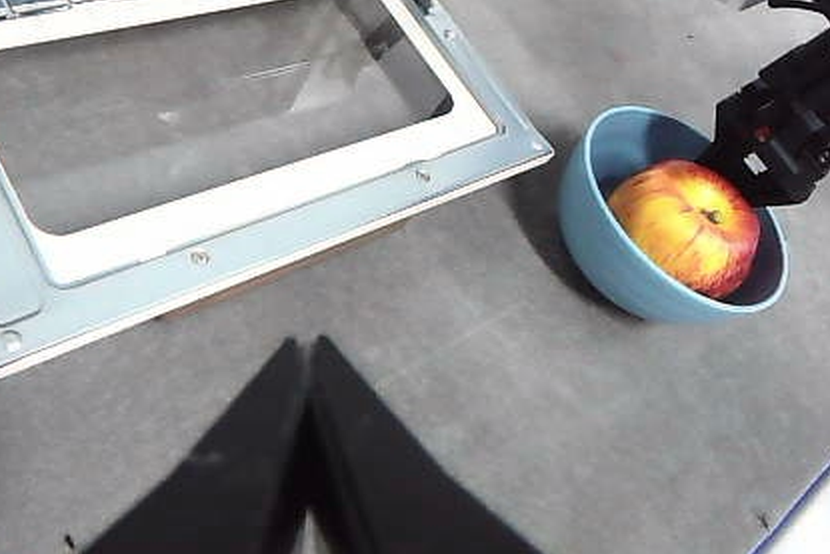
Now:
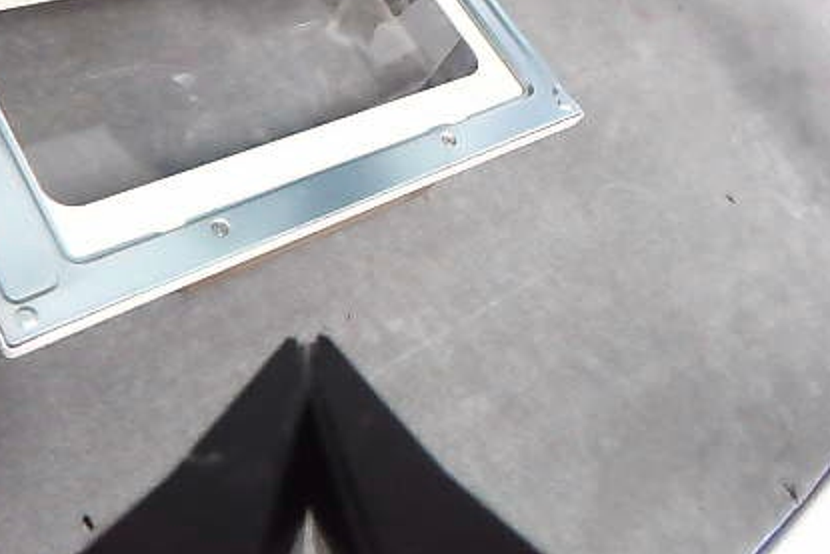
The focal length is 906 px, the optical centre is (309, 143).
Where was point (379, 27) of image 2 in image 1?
[360, 70]
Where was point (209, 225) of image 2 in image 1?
[190, 254]
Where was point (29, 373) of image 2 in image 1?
[13, 396]
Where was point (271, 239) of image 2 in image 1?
[249, 267]
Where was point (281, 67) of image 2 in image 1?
[263, 106]
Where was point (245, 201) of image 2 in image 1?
[227, 231]
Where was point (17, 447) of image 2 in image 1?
[1, 468]
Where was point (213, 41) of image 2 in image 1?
[198, 81]
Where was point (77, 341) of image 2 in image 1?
[61, 366]
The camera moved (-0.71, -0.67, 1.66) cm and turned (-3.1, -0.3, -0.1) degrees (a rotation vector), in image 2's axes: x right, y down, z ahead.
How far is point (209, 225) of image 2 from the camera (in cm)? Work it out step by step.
In image 1: (190, 254)
Lens distortion: small
Without the rotation = (190, 254) rotated by (3.1, 0.3, 0.1) degrees = (195, 204)
Parallax in y = 204 - 225 = -21 px
Pixels from centre = 204 - 143 = 61 px
Depth = (focal length * move down - pixels from centre * move ahead) / parallax = (906 * (-0.67) - 61 * 1.66) / (-21) = (-607.02 - 101.26) / (-21) = -708.28 / (-21) = 33.7 cm
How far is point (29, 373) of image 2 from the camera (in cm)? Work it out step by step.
In image 1: (13, 396)
Lens distortion: small
Without the rotation = (13, 396) rotated by (3.1, 0.3, 0.1) degrees = (22, 343)
Parallax in y = 343 - 373 = -30 px
Pixels from centre = 343 - 143 = 200 px
Depth = (focal length * move down - pixels from centre * move ahead) / parallax = (906 * (-0.67) - 200 * 1.66) / (-30) = (-607.02 - 332) / (-30) = -939.02 / (-30) = 31.3 cm
